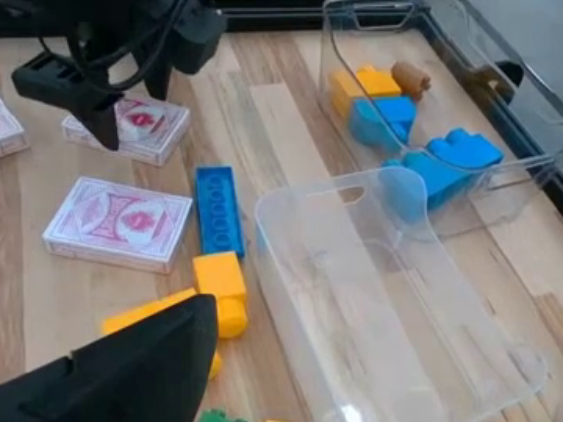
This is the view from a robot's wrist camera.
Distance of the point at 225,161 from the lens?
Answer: 50.0 cm.
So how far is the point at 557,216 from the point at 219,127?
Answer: 36.2 cm.
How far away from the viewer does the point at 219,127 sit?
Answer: 53.1 cm.
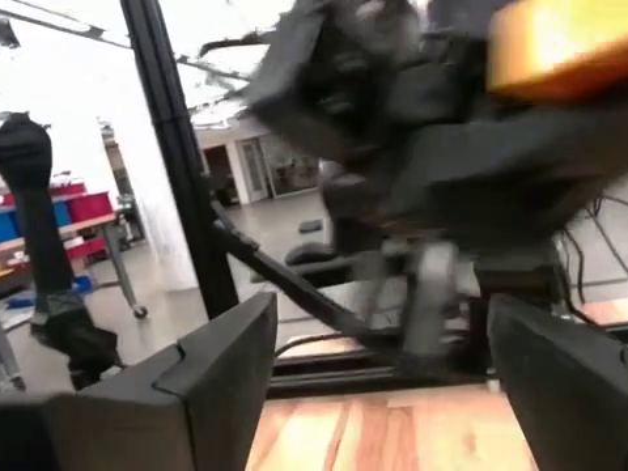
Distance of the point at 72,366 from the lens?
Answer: 62.9 cm.
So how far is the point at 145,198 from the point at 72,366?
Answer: 325.1 cm.
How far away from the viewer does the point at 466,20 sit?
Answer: 14.2 cm.
